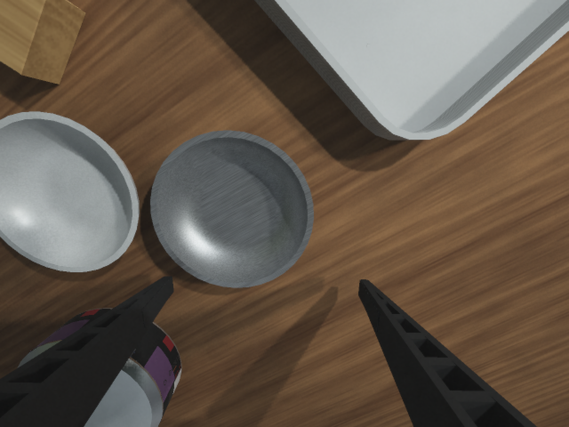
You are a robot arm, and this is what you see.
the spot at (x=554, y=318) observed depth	159 mm.
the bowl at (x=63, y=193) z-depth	137 mm.
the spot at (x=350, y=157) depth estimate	133 mm.
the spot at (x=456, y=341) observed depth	165 mm.
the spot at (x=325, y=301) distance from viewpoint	158 mm.
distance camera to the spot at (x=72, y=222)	142 mm.
